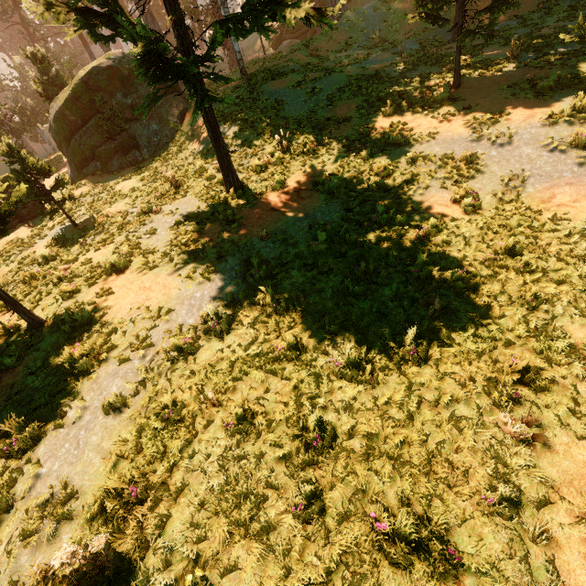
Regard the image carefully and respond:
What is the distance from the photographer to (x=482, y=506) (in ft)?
11.3

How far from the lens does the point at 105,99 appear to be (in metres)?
16.2

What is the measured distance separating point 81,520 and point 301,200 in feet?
30.6

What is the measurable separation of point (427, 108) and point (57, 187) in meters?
15.3

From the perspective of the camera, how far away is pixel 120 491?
12.9 feet

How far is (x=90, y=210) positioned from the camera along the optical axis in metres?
14.2

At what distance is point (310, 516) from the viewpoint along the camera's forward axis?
3.55 metres

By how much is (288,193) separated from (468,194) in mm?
5685

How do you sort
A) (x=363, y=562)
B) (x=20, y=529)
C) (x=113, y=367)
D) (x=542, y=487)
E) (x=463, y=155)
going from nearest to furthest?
(x=363, y=562)
(x=542, y=487)
(x=20, y=529)
(x=113, y=367)
(x=463, y=155)

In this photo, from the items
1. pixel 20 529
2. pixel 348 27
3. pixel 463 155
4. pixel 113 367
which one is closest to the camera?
pixel 20 529

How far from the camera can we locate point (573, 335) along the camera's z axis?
5066 millimetres

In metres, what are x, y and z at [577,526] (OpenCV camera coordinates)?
(3.11, 2.55, 3.20)

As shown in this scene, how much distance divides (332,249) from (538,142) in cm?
694

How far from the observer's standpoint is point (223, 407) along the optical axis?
477cm

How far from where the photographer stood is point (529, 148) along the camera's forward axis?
8609 millimetres

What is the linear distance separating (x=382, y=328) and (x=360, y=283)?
1.30m

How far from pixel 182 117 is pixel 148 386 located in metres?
18.5

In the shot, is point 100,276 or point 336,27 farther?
point 336,27

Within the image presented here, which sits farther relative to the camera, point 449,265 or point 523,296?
point 449,265

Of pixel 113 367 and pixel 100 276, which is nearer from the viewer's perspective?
pixel 113 367

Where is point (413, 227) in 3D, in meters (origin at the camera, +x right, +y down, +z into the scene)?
(3.39, -1.84, 8.25)

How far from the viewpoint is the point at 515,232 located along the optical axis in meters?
7.21

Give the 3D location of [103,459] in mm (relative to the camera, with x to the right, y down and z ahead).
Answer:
(-2870, 2510, 4426)
